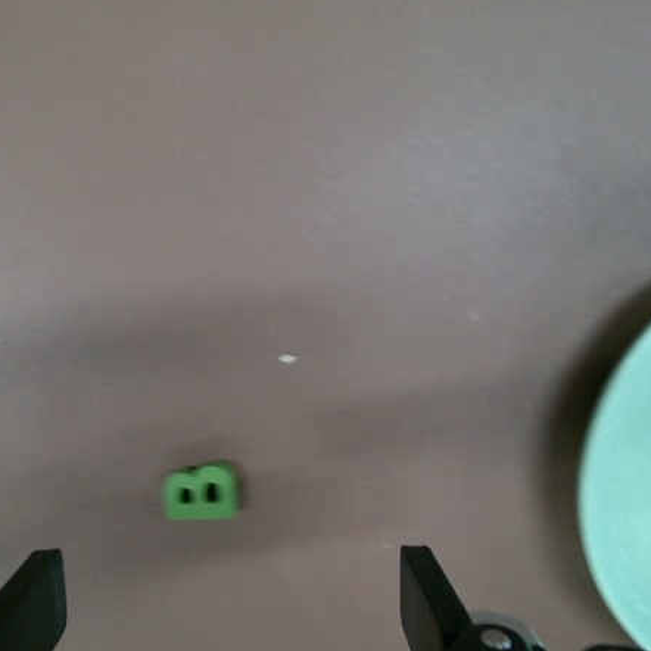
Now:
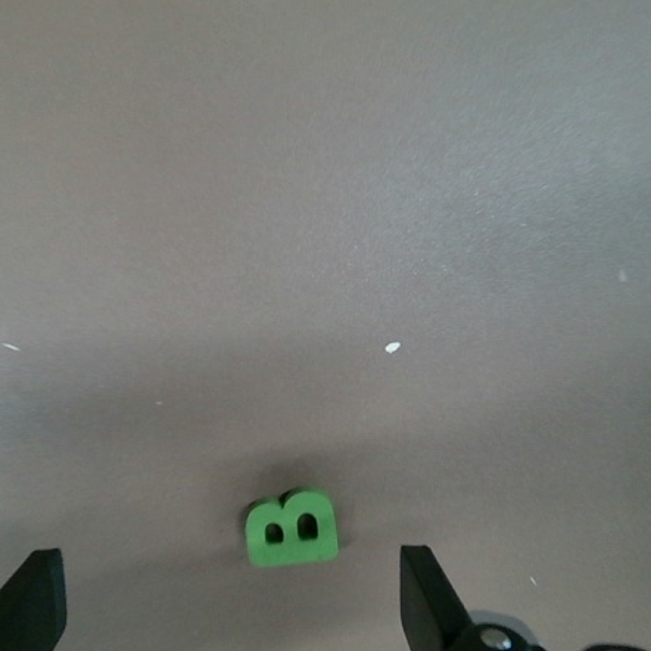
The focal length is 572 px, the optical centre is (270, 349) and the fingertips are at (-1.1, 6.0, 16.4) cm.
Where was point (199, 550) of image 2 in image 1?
[126, 502]
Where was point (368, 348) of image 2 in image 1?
[268, 359]
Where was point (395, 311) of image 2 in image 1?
[290, 331]
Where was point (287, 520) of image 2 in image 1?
[195, 485]
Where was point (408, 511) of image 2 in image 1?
[291, 485]
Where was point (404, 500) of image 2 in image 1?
[288, 476]
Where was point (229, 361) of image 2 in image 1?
[158, 361]
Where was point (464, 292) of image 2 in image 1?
[347, 320]
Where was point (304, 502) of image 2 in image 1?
[210, 474]
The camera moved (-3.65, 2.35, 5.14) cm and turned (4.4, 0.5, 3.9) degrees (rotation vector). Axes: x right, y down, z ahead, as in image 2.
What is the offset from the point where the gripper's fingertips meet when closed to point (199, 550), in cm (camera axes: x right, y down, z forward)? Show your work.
In image 1: (126, 502)
Lens distortion: small
With the camera's turn undone = (126, 502) rotated by (-4.4, -0.5, -3.9) degrees = (130, 561)
Shift in x = 130 − 199 = -69 px
Pixels from centre = 130 − 270 = -140 px
Depth = (focal length × move right − pixels from centre × move ahead) / shift = (572 × (-3.65) − (-140) × 5.14) / (-69) = (-2087.8 − (-719.6)) / (-69) = -1368.2 / (-69) = 19.8 cm
Right of the camera = (x − centre x) × depth / focal length = (199 − 270) × 19.8 / 572 = -2.5 cm
Down from the camera = (y − centre y) × depth / focal length = (550 − 349) × 19.8 / 572 = 7.0 cm
Offset = (right, down, depth) − fingertips = (-2.5, 7.0, 19.8) − (-1.1, 6.0, 16.4) = (-1.4, 1.0, 3.4) cm
If I closed now, would that point be between the fingertips? no
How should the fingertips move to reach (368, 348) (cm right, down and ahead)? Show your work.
In image 1: (268, 359)
Lens distortion: small
With the camera's turn undone = (268, 359) rotated by (-4.4, -0.5, -3.9) degrees = (265, 403)
Shift in x = 265 − 368 = -103 px
Pixels from centre = 265 − 270 = -5 px
Depth = (focal length × move right − pixels from centre × move ahead) / shift = (572 × (-3.65) − (-5) × 5.14) / (-103) = (-2087.8 − (-25.7)) / (-103) = -2062.1 / (-103) = 20.0 cm
Right of the camera = (x − centre x) × depth / focal length = (368 − 270) × 20.0 / 572 = 3.4 cm
Down from the camera = (y − centre y) × depth / focal length = (348 − 349) × 20.0 / 572 = 0.0 cm
Offset = (right, down, depth) − fingertips = (3.4, 0.0, 20.0) − (-1.1, 6.0, 16.4) = (4.5, -6.0, 3.6) cm
If I closed now, would that point be between the fingertips? no
